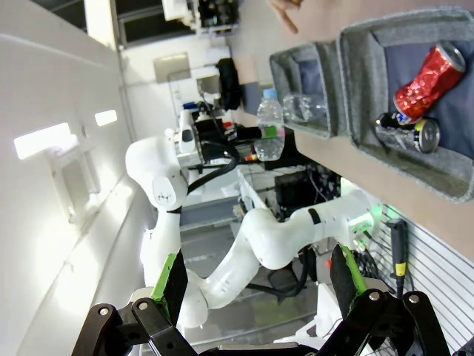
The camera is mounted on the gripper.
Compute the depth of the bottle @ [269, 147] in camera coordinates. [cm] 61.5 cm.
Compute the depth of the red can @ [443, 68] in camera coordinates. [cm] 23.7 cm.
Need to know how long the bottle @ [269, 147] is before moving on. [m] 0.142 m.
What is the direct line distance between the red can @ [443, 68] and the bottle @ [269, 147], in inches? 16.5 in.
